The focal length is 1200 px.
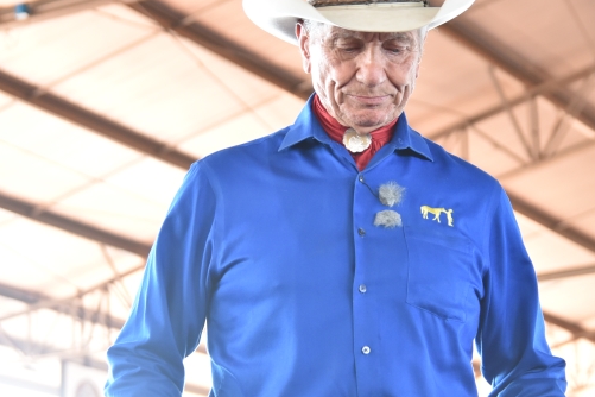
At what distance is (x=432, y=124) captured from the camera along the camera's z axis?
41.2 ft

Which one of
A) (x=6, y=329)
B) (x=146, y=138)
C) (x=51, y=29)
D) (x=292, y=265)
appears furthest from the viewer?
(x=6, y=329)

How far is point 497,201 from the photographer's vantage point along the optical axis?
6.77ft

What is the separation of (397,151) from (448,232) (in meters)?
0.18

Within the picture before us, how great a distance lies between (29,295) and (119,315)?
1374 mm

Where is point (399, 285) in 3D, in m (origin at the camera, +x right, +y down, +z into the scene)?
(0.16, 0.13, 1.84)

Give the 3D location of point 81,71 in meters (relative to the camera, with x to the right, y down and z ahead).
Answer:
(-1.95, -1.14, 10.96)

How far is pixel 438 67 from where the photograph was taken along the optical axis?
11340 mm

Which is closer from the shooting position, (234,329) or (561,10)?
(234,329)

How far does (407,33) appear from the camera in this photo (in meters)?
1.92

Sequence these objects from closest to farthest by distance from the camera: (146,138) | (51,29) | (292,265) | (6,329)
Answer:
(292,265) < (51,29) < (146,138) < (6,329)

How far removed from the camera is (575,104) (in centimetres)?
1211

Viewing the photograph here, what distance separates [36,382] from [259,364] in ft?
62.1

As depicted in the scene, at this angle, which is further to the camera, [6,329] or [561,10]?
[6,329]

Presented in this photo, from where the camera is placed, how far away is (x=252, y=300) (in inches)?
72.8

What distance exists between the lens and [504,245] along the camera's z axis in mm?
2041

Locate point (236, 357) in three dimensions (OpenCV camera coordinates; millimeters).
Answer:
(-93, 243, 1842)

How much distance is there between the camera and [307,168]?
1967 mm

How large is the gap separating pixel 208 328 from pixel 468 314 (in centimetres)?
42

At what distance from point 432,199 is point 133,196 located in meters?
11.7

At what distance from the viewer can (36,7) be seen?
8288 mm

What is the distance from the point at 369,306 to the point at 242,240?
23 cm

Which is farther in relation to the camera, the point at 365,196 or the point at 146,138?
the point at 146,138
